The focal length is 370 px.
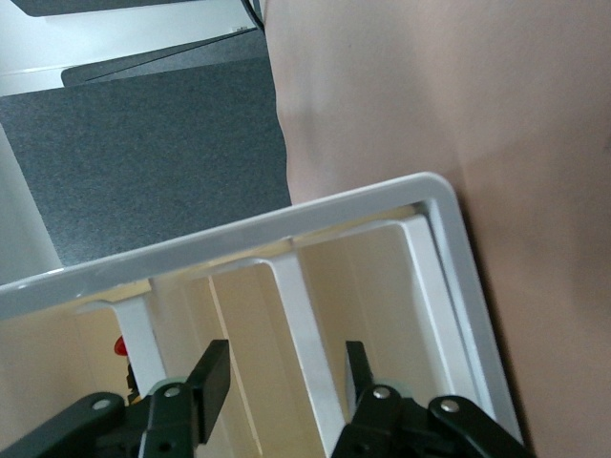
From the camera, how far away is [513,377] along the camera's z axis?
178 mm

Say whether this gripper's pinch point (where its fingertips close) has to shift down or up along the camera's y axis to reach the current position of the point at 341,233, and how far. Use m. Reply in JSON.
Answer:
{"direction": "up", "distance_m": 0.062}

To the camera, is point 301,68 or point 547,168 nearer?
point 547,168

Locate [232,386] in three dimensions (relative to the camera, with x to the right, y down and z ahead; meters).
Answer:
(-0.048, 0.096, 0.231)

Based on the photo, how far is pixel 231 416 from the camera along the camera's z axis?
22.1 centimetres

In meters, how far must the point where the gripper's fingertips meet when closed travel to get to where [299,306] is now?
0.030

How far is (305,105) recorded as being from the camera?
0.398 metres

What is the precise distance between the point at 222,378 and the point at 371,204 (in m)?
0.098

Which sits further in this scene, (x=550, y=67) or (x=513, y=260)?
(x=513, y=260)

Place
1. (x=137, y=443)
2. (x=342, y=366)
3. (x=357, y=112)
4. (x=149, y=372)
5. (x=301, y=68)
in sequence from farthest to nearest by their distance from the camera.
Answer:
1. (x=301, y=68)
2. (x=357, y=112)
3. (x=342, y=366)
4. (x=149, y=372)
5. (x=137, y=443)

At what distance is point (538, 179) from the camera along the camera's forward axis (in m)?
0.135

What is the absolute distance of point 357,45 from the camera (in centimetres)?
24.8

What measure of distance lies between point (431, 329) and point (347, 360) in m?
0.056

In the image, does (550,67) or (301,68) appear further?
(301,68)

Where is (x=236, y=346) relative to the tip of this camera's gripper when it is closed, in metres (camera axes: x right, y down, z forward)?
(-0.034, 0.008, 0.065)

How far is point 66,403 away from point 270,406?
11.5cm

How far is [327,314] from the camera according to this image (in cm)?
25.9

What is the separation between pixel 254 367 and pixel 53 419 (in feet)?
0.454

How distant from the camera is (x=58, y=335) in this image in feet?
0.634

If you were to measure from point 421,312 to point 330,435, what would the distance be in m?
0.073

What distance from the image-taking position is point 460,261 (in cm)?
17.7

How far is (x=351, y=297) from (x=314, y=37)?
227 millimetres

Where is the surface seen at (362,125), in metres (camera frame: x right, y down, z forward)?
(0.040, -0.079, 0.273)

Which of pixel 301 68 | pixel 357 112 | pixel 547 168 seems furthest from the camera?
pixel 301 68

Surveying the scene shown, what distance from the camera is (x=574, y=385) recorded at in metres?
0.143

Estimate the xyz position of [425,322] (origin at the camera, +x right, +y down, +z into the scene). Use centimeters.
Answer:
(5.9, 4.5, 18.6)

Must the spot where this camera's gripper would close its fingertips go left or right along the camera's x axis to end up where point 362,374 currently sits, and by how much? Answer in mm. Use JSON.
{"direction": "right", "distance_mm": 29}
